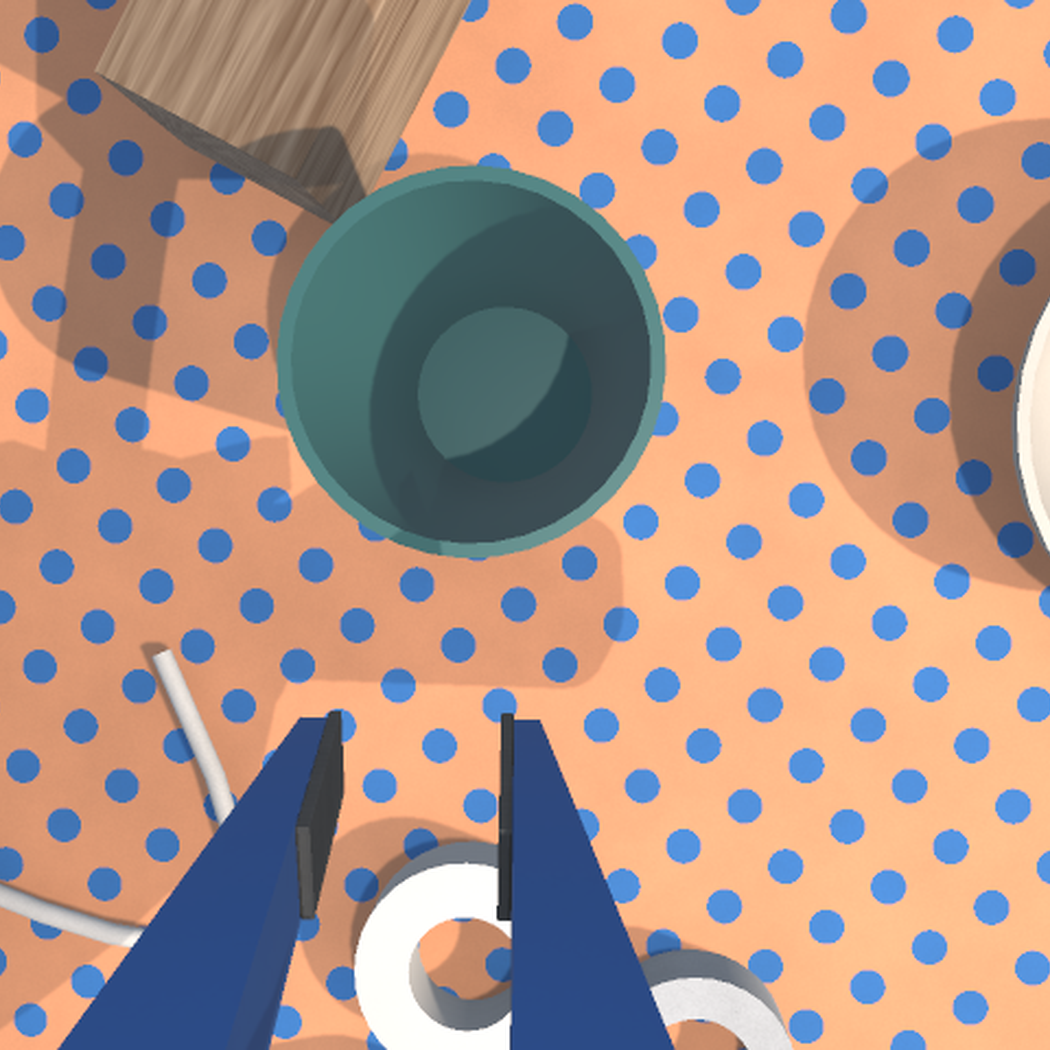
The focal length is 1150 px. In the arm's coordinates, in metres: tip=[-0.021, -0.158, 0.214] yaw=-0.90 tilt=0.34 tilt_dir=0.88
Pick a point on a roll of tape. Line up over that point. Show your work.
Roll of tape: pixel (399, 965)
Spot straight below the gripper: (520, 592)
Gap right in the picture ≈ -0.030 m
Gap up in the picture ≈ -0.102 m
Picture right, in the arm's axes = (cos(yaw), sin(yaw)) = (cos(-0.90), sin(-0.90)) = (0.622, -0.783)
Picture up, in the arm's axes = (-sin(yaw), cos(yaw)) = (0.783, 0.622)
Move = gap right · picture right + gap up · picture up = -0.030 · (0.622, -0.783) + (-0.102) · (0.783, 0.622) = (-0.099, -0.040) m
Target = tip + move = (-0.021, -0.158) + (-0.099, -0.040) = (-0.120, -0.198) m
Distance to move = √((-0.099)² + (-0.040)²) = 0.107 m
Lined up before moving (within 0.02 m)? 0.107 ≥ 0.02, so no
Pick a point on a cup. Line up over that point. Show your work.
Cup: pixel (471, 362)
Spot straight below the gripper: (520, 592)
Gap right in the picture ≈ -0.015 m
Gap up in the picture ≈ 0.065 m
Picture right, in the arm's axes = (cos(yaw), sin(yaw)) = (cos(-0.90), sin(-0.90)) = (0.622, -0.783)
Picture up, in the arm's axes = (-sin(yaw), cos(yaw)) = (0.783, 0.622)
Move = gap right · picture right + gap up · picture up = -0.015 · (0.622, -0.783) + 0.065 · (0.783, 0.622) = (0.042, 0.052) m
Target = tip + move = (-0.021, -0.158) + (0.042, 0.052) = (0.021, -0.106) m
Distance to move = √(0.042² + 0.052²) = 0.067 m
Lined up before moving (within 0.02 m)? 0.067 ≥ 0.02, so no
